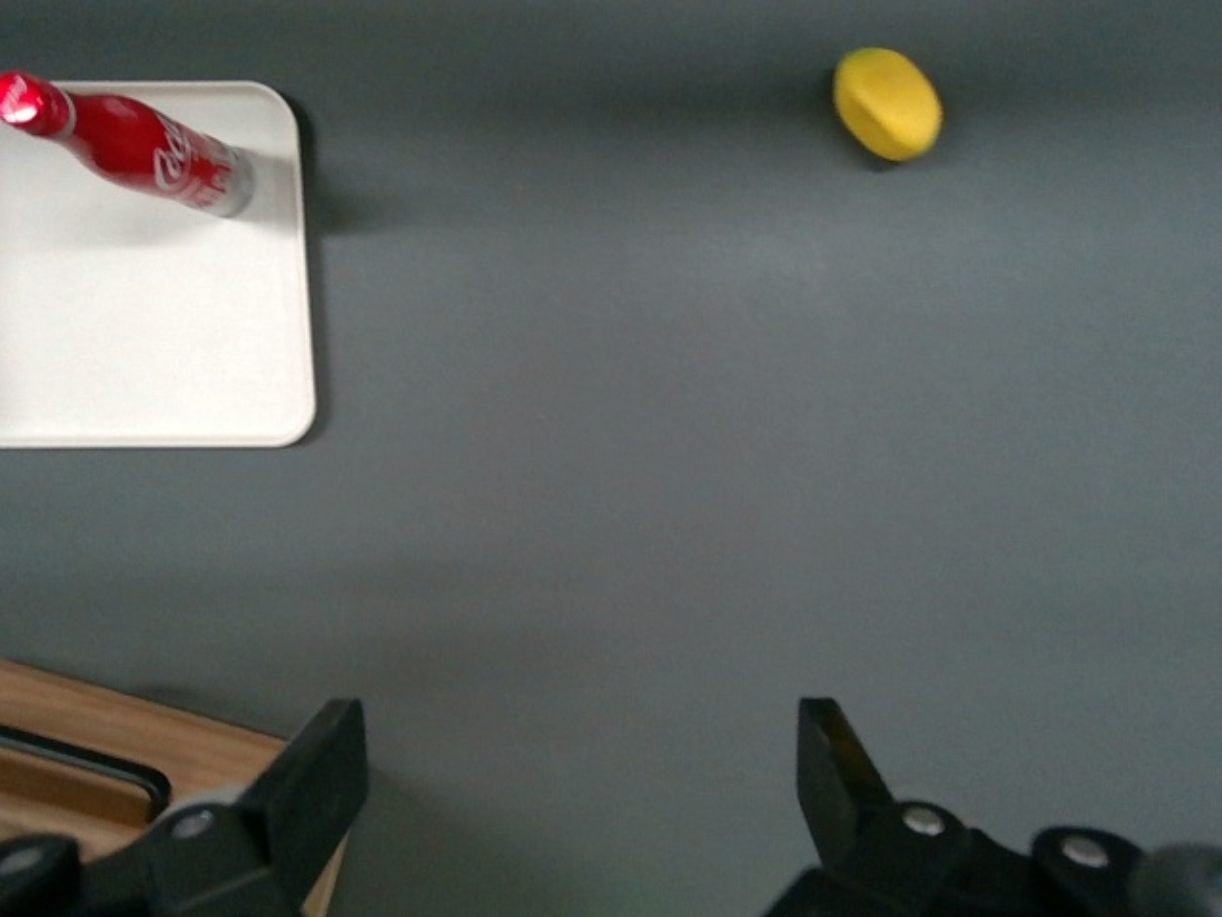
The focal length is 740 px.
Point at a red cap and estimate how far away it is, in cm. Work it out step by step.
Location: (35, 106)
Opposite edges: (36, 77), (36, 134)
Size in the image = 134 − 77 = 57 px
Actual size ≈ 2.8 cm
Distance from the camera = focal length × actual size ÷ size in the image = 740 × 2.8 ÷ 57 = 36.4 cm
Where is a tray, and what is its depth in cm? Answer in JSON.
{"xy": [155, 316], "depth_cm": 56.3}
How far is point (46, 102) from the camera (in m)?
0.372
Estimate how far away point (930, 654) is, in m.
0.612
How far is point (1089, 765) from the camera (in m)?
0.630
